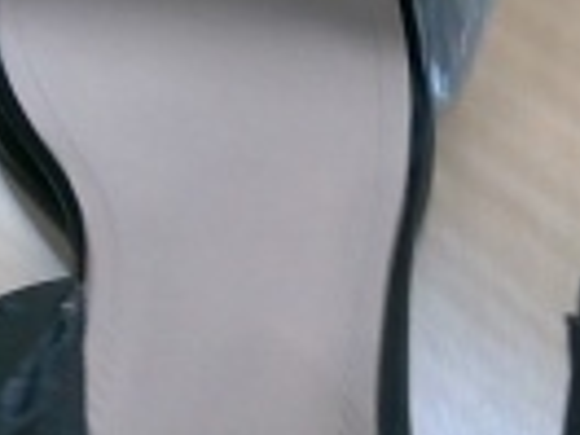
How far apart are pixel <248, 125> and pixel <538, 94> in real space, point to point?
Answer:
~6 cm
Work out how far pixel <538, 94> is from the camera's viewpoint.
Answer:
~19 cm
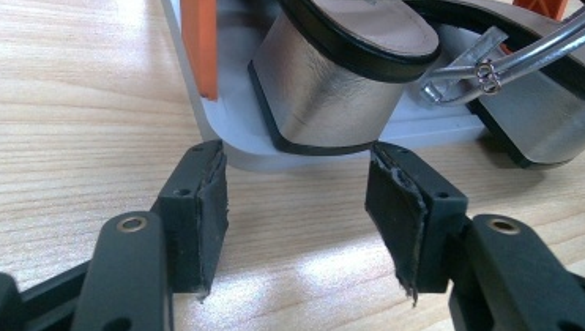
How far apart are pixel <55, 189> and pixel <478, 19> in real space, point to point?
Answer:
~22 cm
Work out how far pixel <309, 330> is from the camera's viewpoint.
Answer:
~12 cm
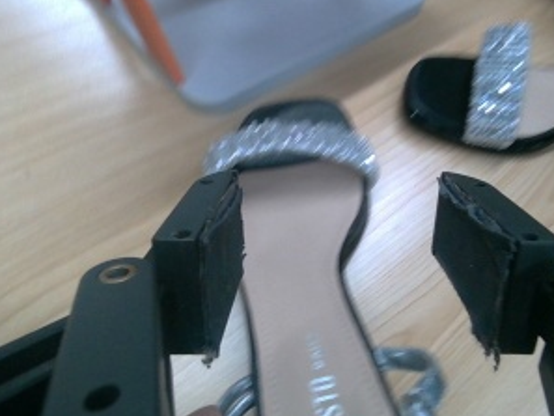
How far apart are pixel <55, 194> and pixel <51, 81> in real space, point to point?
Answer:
~10 cm
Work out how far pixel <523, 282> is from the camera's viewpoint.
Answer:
~8 cm
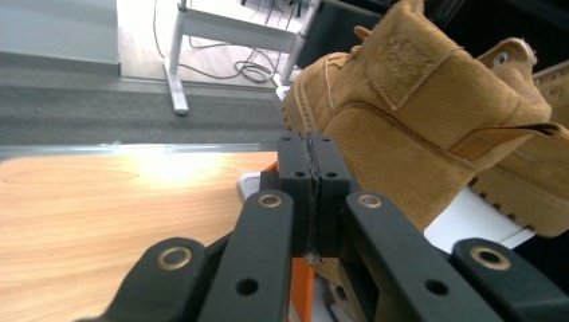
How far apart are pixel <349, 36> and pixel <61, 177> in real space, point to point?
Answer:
~172 cm
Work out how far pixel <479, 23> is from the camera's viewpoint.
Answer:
~125 cm
